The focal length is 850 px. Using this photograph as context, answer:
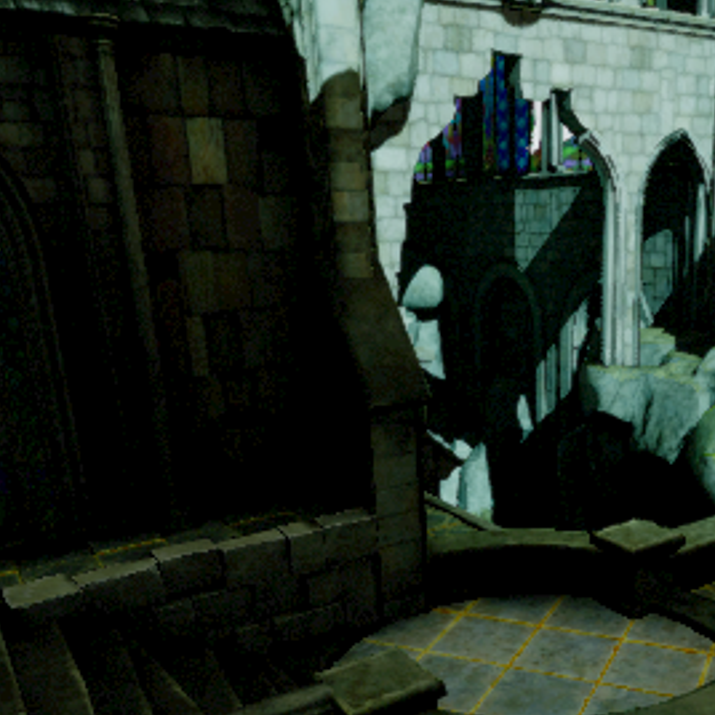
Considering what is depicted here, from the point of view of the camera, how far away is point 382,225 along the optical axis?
54.2ft

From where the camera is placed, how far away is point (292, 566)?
413 inches

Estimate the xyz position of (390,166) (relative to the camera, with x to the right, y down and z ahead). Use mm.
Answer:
(753, -3326, 16471)

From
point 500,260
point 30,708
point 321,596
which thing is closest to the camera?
point 30,708

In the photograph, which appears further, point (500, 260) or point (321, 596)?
point (500, 260)

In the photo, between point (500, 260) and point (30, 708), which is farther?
point (500, 260)

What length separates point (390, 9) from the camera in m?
15.3

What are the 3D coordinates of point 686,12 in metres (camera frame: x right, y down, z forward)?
(7.82, -7.94, 20.49)

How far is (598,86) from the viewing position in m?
18.3

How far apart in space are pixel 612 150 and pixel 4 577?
564 inches

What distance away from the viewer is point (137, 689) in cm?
821

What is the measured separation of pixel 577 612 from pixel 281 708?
5.23 m

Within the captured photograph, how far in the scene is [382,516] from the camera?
11088 millimetres

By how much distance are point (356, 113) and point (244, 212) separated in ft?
6.04

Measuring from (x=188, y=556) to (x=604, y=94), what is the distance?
13.4 m

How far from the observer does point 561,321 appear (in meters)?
25.6

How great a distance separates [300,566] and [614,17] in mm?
13518

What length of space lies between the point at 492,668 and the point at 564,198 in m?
17.9

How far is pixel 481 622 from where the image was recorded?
11.1 meters

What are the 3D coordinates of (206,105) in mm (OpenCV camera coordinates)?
(-1638, -2841, 11221)

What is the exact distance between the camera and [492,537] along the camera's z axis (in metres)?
12.1

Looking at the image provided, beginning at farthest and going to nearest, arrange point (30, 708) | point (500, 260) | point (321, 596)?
point (500, 260), point (321, 596), point (30, 708)
